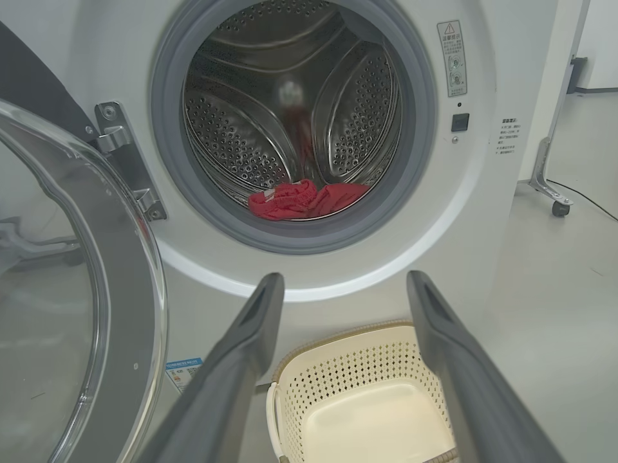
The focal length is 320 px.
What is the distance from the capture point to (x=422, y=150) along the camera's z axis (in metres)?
0.376

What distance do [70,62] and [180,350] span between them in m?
0.389

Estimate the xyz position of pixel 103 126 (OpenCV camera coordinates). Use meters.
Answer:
(-0.205, -0.105, 0.329)

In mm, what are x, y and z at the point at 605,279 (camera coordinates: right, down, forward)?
(735, 122, 715)

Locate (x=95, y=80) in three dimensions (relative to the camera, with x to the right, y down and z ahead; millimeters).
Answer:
(-202, -144, 310)

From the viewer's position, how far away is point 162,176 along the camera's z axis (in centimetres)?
37.3

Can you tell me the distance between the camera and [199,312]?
462 mm

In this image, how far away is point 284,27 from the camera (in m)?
0.534

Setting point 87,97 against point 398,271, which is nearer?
point 87,97

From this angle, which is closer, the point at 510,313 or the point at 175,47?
the point at 175,47

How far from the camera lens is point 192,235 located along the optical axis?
419mm

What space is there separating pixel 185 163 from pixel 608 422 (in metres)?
0.727

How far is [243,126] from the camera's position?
26.31 inches

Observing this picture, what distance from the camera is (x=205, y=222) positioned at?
0.413 meters

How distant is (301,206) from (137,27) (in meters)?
0.278

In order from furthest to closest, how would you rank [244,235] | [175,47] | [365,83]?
[365,83] → [244,235] → [175,47]

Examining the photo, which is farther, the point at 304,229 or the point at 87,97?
the point at 304,229

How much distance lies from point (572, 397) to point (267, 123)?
761 millimetres

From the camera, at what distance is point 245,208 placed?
45.7 centimetres

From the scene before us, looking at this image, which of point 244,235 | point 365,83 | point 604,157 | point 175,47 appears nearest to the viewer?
point 175,47

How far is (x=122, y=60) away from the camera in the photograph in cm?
30.5

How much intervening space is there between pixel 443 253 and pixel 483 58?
254 millimetres

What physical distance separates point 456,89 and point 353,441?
517 millimetres
